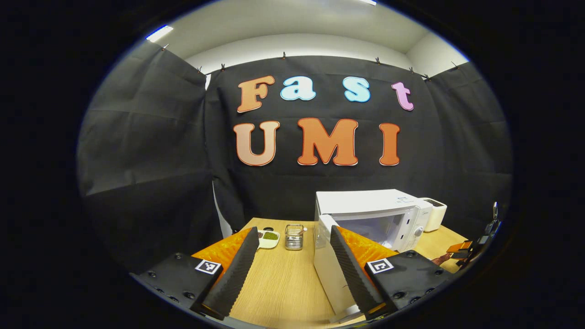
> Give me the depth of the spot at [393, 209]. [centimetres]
Somewhere near 36.4 cm.
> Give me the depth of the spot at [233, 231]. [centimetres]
Somewhere near 106.0 cm.
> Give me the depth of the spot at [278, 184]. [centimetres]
Somewhere near 90.4 cm.
